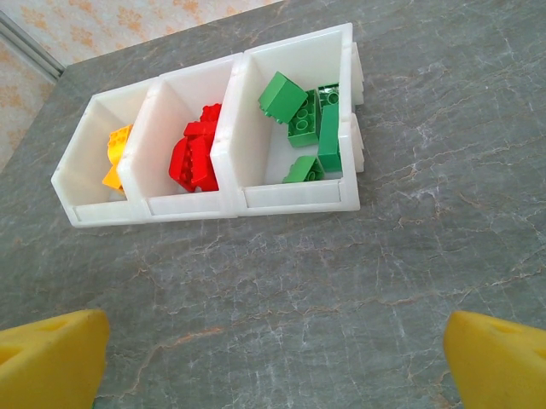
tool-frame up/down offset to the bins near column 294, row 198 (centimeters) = down 5.7
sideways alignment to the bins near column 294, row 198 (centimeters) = right 1.6
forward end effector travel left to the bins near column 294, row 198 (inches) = 8.0
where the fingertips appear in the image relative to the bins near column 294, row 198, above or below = below
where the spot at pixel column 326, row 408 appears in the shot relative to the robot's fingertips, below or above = below
